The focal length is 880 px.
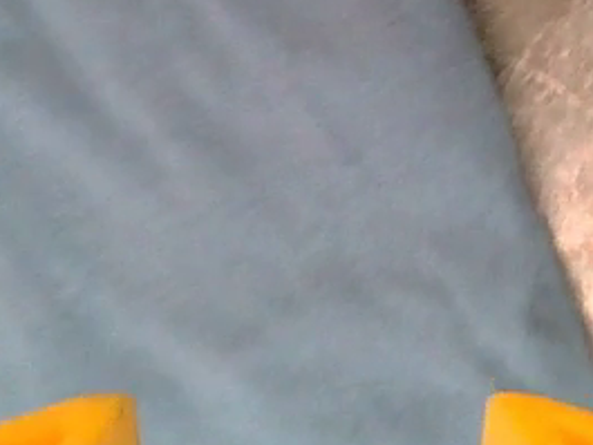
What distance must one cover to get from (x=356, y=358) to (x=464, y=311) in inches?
1.03

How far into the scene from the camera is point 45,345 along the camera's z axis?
0.709 feet

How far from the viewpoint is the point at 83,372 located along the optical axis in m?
0.214

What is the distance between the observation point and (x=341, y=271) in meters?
0.173

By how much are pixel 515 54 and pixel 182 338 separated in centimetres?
9.8

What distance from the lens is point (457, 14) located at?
0.142 metres

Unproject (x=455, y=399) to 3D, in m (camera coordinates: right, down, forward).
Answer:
(0.031, 0.034, 0.175)

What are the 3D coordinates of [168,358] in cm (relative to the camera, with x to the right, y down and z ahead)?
(-2.8, 3.0, 20.1)

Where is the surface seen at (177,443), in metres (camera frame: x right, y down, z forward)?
(-0.027, 0.051, 0.212)

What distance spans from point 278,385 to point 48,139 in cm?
7.2

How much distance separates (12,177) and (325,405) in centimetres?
8.5

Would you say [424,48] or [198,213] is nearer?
[424,48]

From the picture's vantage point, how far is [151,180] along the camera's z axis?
182 millimetres

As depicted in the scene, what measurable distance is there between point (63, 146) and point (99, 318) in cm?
4.2

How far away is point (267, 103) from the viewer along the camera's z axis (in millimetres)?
164

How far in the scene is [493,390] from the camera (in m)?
0.171

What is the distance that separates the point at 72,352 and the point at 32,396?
0.072 feet

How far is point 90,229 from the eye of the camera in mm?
195

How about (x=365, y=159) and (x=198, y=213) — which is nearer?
(x=365, y=159)

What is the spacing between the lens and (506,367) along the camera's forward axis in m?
0.168
